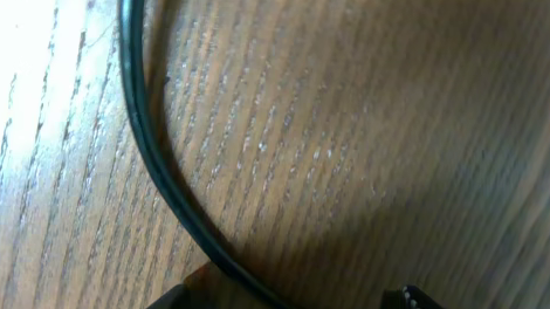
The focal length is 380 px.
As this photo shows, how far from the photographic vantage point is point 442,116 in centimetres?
9.6

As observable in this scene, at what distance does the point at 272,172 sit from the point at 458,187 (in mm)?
52

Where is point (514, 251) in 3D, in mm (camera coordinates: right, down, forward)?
(73, 29, 110)

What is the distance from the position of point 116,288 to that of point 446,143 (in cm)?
9.2

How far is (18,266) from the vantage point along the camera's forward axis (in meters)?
0.089

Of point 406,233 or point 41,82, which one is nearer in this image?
point 41,82

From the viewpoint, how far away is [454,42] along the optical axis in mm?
92

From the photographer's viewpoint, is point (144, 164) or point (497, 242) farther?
point (497, 242)

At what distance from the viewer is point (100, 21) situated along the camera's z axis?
8.1 centimetres

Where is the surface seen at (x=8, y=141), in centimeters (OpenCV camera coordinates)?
(-5.6, -0.3, 8.3)

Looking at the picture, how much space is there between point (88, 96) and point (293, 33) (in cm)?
4.6

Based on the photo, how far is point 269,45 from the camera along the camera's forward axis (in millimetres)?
86

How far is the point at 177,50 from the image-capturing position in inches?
3.30

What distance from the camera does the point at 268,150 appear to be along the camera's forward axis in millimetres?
92

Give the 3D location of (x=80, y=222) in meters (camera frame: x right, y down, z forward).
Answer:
(-0.045, 0.016, 0.089)

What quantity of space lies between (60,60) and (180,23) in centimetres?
2.6

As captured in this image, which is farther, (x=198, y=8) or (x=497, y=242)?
(x=497, y=242)

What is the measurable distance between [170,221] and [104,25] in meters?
0.045

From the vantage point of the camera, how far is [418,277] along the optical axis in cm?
10.7

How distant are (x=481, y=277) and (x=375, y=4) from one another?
3.37 inches

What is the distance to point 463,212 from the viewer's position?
0.104 m
